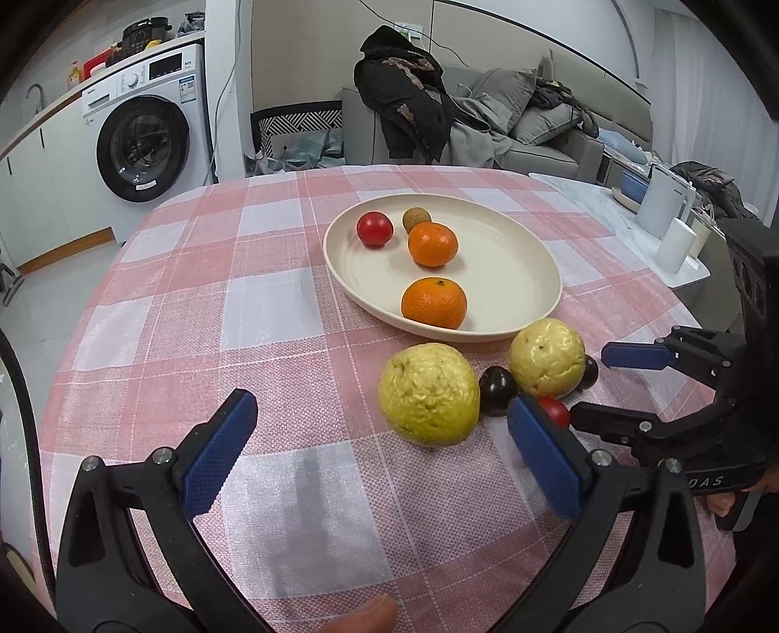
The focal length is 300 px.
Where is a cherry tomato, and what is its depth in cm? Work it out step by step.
Location: (374, 227)
Opposite edges: (361, 216), (387, 242)
Size in the image = √((387 − 361)² + (242 − 216)²) = 37 px
True size ≈ 3.2 cm
Distance from the camera = focal length × true size / size in the image = 300 × 3.2 / 37 = 25.9 cm
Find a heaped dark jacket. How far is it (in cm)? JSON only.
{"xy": [398, 82], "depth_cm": 82.1}
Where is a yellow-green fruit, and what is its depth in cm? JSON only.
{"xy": [428, 385], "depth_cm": 11.9}
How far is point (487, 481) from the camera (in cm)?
12.7
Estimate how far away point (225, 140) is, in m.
0.99
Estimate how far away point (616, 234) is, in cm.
57.0
